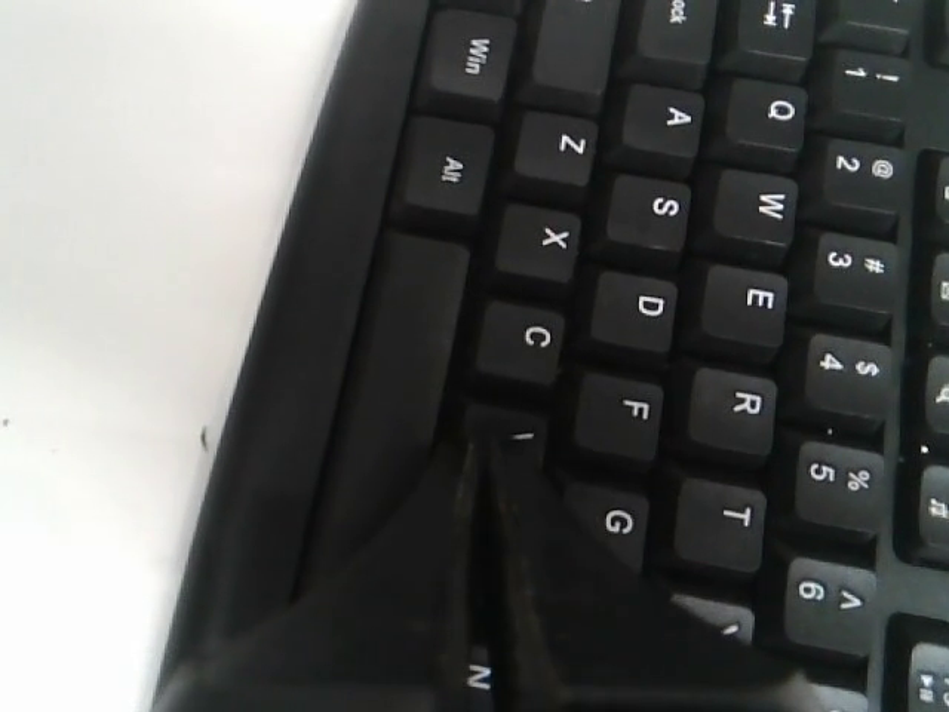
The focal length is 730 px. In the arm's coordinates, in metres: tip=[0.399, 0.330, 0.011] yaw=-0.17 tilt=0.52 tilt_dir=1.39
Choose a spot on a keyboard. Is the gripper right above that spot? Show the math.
Keyboard: pixel (630, 238)
Spot straight below the gripper: (482, 528)
Error right in the image ≈ 0.027 m
Error up in the image ≈ 0.052 m
Image right, in the arm's axes = (cos(yaw), sin(yaw)) = (cos(-0.17), sin(-0.17)) = (0.986, -0.169)
Image up, in the arm's axes = (-sin(yaw), cos(yaw)) = (0.169, 0.986)
Move = error right × image right + error up × image up = 0.027 × (0.986, -0.169) + 0.052 × (0.169, 0.986) = (0.035, 0.047) m
Target = tip + move = (0.399, 0.330) + (0.035, 0.047) = (0.434, 0.377) m
Length of the move = √(0.035² + 0.047²) = 0.059 m
Lined up (within 0.02 m)? 0.059 ≥ 0.02, so no
